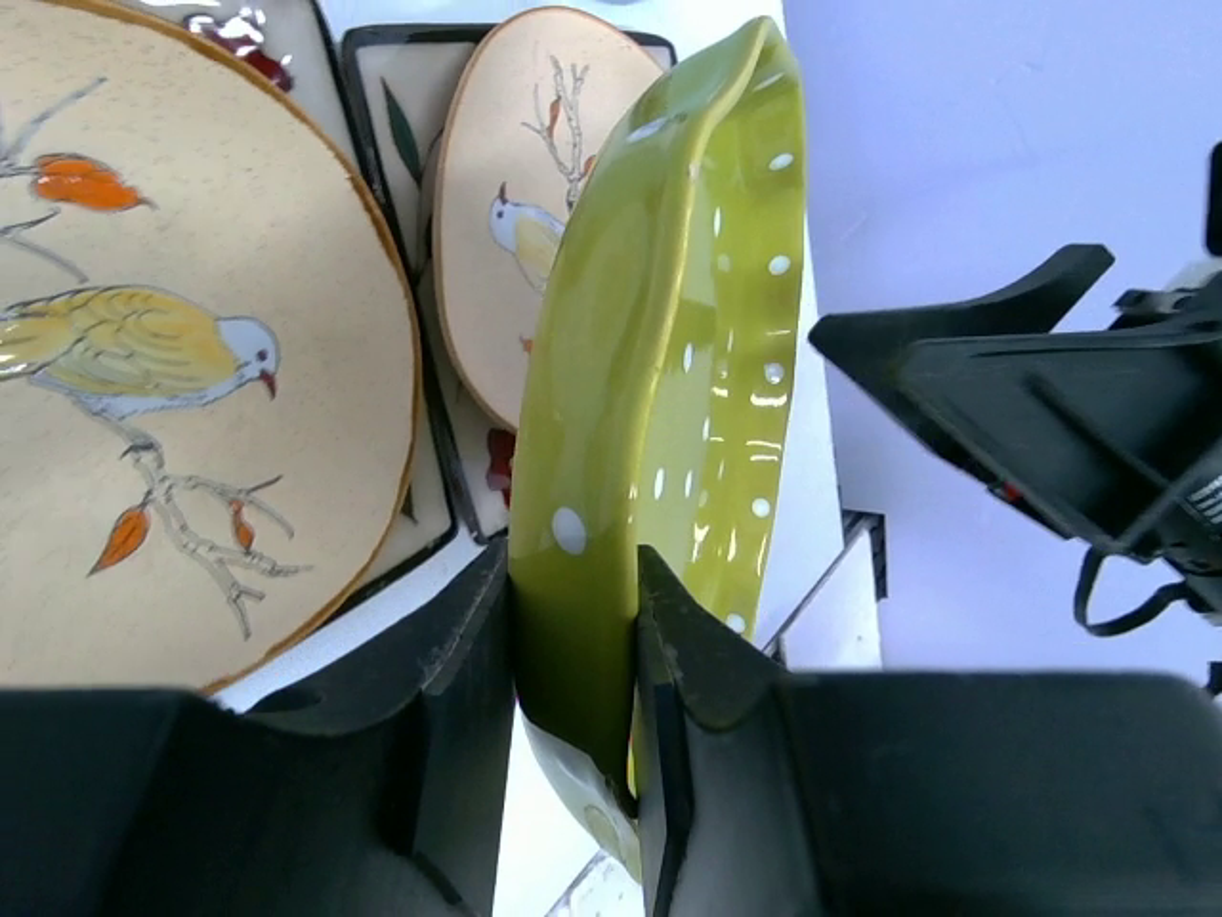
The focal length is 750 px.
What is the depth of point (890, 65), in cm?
54.6
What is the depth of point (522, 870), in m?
0.395
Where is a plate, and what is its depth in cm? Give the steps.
Position in the image: (210, 363)
Edge pixels: (209, 44), (209, 684)
Size in pixels = 684 - 44 = 640 px
True size ≈ 18.8 cm
Distance = focal length × true size / size in pixels = 750 × 18.8 / 640 = 22.0 cm
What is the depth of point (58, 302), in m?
0.200
